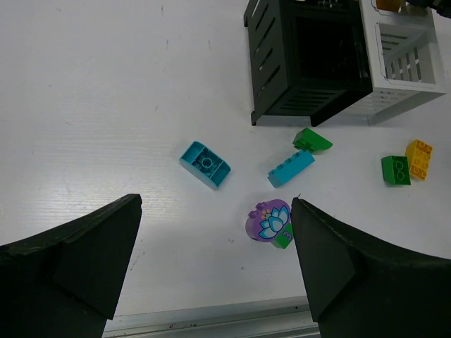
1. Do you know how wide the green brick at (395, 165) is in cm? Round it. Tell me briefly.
Best guess: 4cm.
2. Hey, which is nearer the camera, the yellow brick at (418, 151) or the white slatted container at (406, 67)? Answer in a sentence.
The white slatted container is in front.
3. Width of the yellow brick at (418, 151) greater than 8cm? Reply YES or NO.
NO
